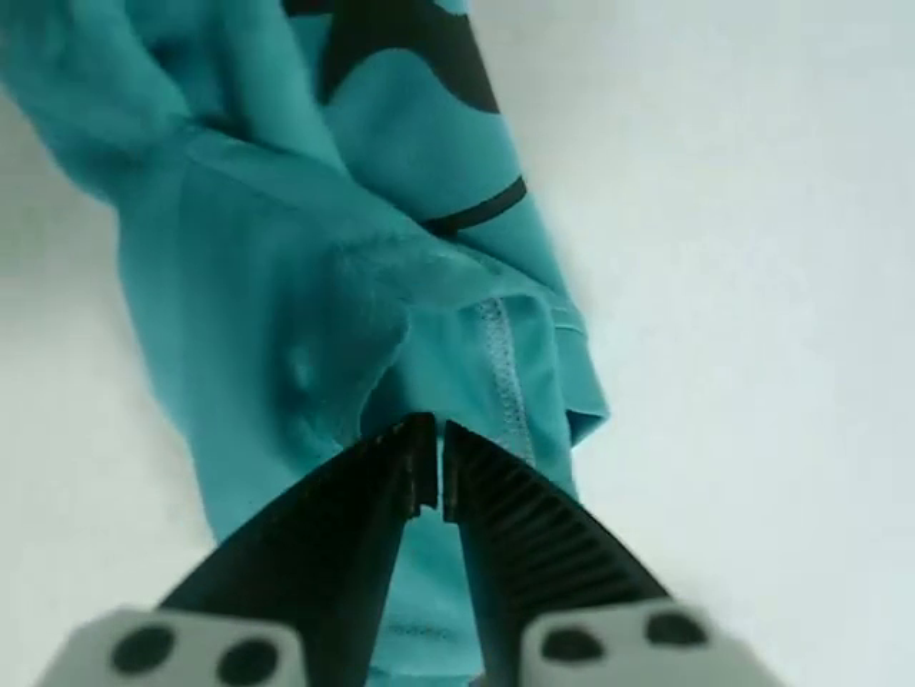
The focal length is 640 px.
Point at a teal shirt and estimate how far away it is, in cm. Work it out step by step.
Location: (286, 286)
Opposite edges: (129, 306), (517, 159)
Apparent size = √((517 - 129)² + (306 - 159)²) = 415 px
Physical size ≈ 8.8 cm
Distance from the camera = focal length × physical size / apparent size = 640 × 8.8 / 415 = 13.6 cm
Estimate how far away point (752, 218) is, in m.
0.175
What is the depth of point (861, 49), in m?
0.168
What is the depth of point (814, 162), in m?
0.174
